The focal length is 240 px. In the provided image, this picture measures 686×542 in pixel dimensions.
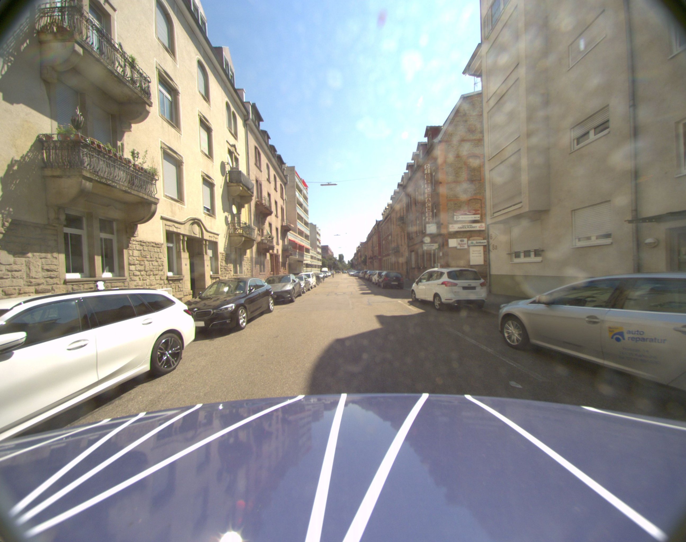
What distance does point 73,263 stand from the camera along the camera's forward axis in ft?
24.0

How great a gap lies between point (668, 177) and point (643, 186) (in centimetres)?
49

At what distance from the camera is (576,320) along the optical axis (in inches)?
131

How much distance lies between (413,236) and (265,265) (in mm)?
17632

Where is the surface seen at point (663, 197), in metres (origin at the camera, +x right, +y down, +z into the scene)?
(7.64, -1.82, 5.76)

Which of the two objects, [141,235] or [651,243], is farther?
[141,235]

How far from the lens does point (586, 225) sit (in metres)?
7.76

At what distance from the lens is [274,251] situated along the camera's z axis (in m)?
27.8

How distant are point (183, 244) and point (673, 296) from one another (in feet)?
48.6

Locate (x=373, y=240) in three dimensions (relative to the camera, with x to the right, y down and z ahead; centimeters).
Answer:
(876, -1003, 7371)

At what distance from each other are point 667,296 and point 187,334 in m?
6.82

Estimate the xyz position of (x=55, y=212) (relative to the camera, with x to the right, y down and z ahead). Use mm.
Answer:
(-7505, -1583, 6266)

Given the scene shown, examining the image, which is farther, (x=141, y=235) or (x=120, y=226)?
(x=141, y=235)

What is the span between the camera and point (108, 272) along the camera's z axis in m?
8.33

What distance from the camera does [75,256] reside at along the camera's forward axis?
8.95 metres

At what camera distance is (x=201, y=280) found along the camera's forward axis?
13503 mm

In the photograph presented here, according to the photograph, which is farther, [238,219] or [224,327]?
[238,219]

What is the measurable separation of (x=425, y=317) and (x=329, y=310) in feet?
12.5

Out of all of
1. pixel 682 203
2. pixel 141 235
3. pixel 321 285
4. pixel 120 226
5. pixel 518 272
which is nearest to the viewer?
pixel 682 203

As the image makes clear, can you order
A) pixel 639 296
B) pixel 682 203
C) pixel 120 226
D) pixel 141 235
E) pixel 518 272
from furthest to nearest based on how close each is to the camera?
pixel 518 272
pixel 141 235
pixel 120 226
pixel 682 203
pixel 639 296

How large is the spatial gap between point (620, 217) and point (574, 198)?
164cm

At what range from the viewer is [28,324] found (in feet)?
8.33

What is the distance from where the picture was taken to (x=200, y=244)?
13.5 meters
